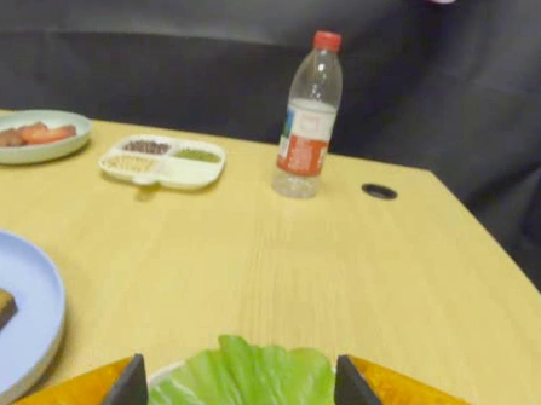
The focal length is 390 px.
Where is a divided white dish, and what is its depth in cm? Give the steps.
Pixel: (163, 162)
Edge pixels: (103, 157), (223, 167)
Apparent span = sqrt((223 - 103)^2 + (167 - 157)^2) = 120 px
True span ≈ 17.0 cm
Depth = focal length * true span / apparent span = 390 * 17.0 / 120 = 55.2 cm
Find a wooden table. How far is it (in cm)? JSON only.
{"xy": [247, 254], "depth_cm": 36.0}
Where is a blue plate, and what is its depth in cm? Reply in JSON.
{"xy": [5, 267], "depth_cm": 25.4}
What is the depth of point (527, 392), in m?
0.197
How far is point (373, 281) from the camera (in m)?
0.341
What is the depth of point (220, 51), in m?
0.755
